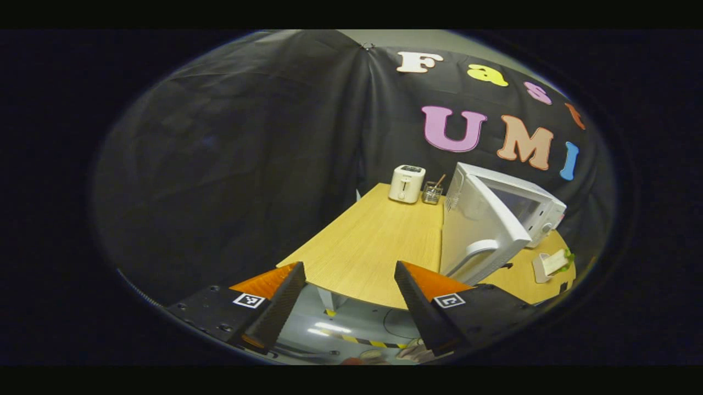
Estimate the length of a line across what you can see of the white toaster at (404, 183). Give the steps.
Real size ≈ 12.5 cm
Endpoints: (391, 180), (421, 187)
Size in the image = sqrt((421 - 391)^2 + (187 - 180)^2) = 31 px
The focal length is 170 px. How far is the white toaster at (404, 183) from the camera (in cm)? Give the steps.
Depth = focal length * real size / size in the image = 170 * 12.5 / 31 = 68.5 cm
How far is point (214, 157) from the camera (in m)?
0.314
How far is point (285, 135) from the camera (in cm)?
48.3
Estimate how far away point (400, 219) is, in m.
0.577
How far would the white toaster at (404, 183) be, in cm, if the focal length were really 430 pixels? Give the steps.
Depth = focal length * real size / size in the image = 430 * 12.5 / 31 = 173.4 cm
